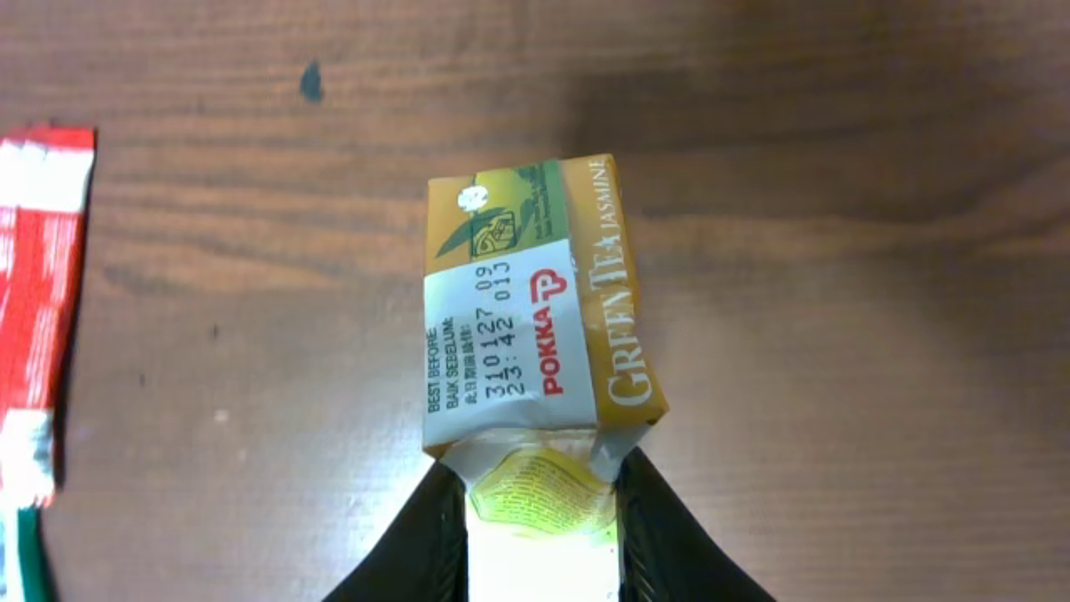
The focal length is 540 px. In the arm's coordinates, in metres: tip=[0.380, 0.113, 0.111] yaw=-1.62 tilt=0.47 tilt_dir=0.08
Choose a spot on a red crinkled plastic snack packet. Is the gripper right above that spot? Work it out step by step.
Red crinkled plastic snack packet: pixel (45, 153)
Spot straight below the gripper: (528, 497)
Gap right in the picture ~ -0.208 m
Gap up in the picture ~ 0.099 m
Picture right, in the arm's axes = (cos(yaw), sin(yaw)) = (cos(-1.62), sin(-1.62)) = (-0.049, -0.999)
Picture up, in the arm's axes = (-sin(yaw), cos(yaw)) = (0.999, -0.049)
Move = gap right * picture right + gap up * picture up = -0.208 * (-0.049, -0.999) + 0.099 * (0.999, -0.049) = (0.109, 0.203) m
Goal = tip + move = (0.380, 0.113) + (0.109, 0.203) = (0.489, 0.316) m
Distance to move = sqrt(0.109**2 + 0.203**2) = 0.230 m
Lined up (within 0.02 m)? 0.230 >= 0.02, so no
